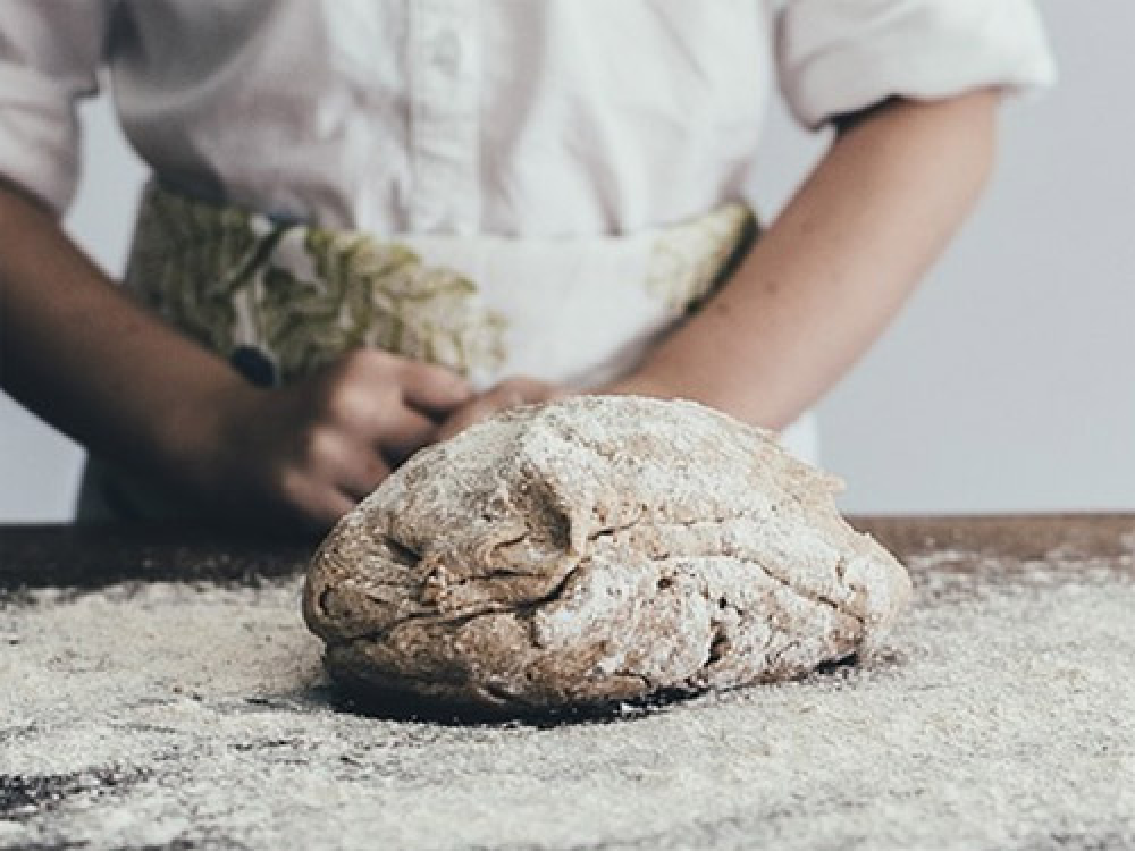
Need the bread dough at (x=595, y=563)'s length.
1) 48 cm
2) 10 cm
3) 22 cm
3
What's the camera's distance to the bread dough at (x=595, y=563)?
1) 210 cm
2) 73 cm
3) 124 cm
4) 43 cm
3
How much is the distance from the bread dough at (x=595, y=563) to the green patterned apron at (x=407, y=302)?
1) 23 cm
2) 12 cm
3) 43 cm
3
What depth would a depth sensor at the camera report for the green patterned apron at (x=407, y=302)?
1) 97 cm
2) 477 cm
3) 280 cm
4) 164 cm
4
